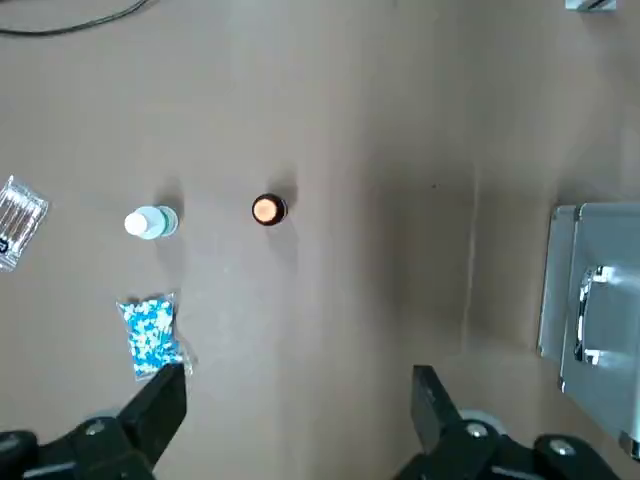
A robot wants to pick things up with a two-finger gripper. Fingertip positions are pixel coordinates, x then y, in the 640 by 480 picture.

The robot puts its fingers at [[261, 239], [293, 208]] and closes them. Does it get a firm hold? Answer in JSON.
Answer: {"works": false, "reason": "slips"}

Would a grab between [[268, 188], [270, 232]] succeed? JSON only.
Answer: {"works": true}

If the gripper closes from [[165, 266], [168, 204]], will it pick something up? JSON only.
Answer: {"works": false, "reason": "misses"}

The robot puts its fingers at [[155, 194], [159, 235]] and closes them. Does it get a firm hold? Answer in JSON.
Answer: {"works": false, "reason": "slips"}

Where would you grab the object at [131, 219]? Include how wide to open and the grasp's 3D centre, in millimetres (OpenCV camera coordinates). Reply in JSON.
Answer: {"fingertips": [[138, 200], [149, 245]], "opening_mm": 63, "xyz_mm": [-243, -31, 528]}

